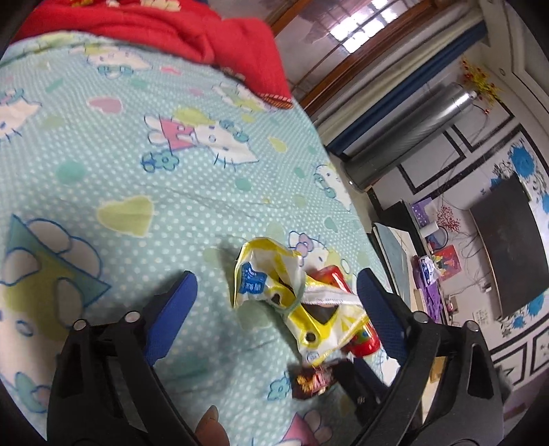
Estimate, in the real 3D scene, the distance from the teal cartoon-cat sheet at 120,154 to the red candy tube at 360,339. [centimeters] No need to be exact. Approximately 24 cm.
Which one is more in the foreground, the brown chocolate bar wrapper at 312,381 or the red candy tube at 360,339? The nearer one is the brown chocolate bar wrapper.
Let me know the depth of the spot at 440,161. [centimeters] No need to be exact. The camera is 173 cm from the spot at 440,161.
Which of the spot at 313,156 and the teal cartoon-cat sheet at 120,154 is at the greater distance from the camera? The more distant is the spot at 313,156.
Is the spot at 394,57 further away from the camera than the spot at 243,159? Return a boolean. True
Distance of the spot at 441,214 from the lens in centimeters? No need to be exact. About 165 cm from the camera.
